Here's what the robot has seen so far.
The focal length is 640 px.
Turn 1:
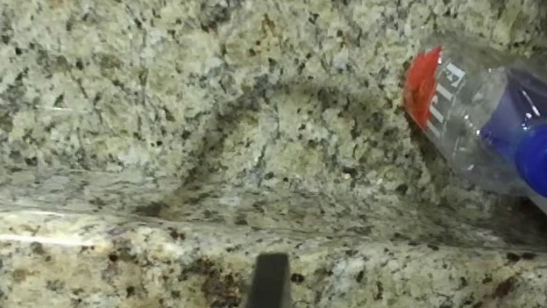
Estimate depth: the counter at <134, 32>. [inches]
16.4

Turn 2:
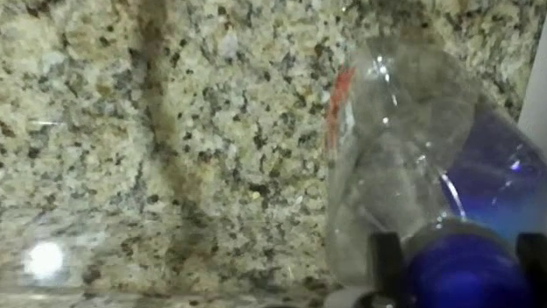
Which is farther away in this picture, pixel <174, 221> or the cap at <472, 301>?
pixel <174, 221>

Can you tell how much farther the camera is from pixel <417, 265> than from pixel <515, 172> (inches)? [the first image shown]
2.2

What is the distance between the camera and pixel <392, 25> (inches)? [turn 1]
16.4

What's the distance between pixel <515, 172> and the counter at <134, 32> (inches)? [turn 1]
9.7

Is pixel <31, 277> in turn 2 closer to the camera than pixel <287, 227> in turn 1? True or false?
true

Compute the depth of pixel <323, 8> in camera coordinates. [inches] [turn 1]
16.2

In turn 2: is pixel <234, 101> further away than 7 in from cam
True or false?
true

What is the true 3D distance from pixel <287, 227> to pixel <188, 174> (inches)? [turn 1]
3.6

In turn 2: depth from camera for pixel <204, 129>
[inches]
13.2

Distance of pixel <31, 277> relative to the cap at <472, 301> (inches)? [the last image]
8.2

